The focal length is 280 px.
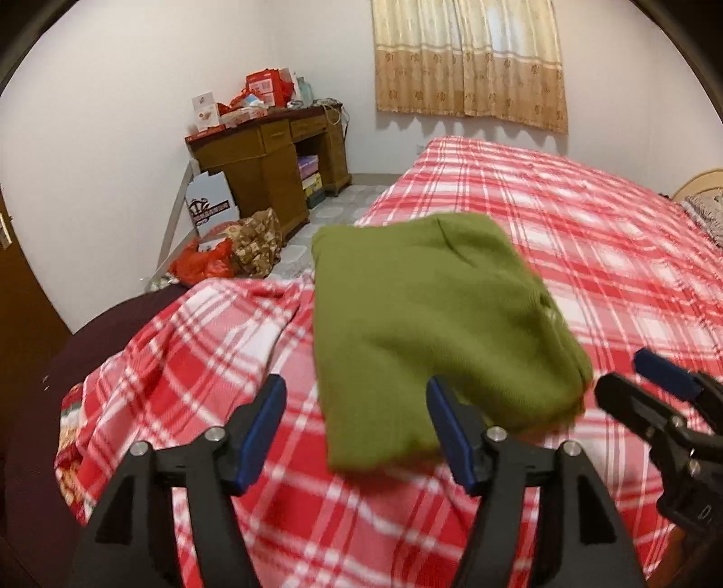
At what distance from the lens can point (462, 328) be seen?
16.9 cm

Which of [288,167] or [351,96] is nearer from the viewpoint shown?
[288,167]

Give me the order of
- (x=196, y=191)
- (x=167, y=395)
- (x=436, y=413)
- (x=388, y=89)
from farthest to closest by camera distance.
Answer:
(x=388, y=89) > (x=196, y=191) > (x=167, y=395) > (x=436, y=413)

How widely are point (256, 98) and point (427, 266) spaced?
1.810 metres

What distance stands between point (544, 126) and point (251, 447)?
7.363ft

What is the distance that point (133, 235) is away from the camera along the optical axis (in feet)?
3.379

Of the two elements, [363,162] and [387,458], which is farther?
[363,162]

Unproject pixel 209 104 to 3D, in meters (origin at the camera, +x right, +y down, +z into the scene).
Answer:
(-0.784, -1.127, 1.063)

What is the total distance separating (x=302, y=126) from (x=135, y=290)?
1.345 m

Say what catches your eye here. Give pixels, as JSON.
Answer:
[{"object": "bed", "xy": [587, 235]}]

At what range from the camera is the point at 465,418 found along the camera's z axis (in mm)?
81

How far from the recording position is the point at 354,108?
1.753 m

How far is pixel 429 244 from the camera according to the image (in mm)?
261

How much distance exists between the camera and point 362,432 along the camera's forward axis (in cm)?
13.9

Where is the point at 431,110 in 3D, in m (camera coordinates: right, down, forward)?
(0.562, -1.413, 1.547)

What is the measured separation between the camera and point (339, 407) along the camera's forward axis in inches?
6.07

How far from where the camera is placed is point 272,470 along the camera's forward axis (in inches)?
5.49

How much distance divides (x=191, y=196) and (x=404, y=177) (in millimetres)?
1313
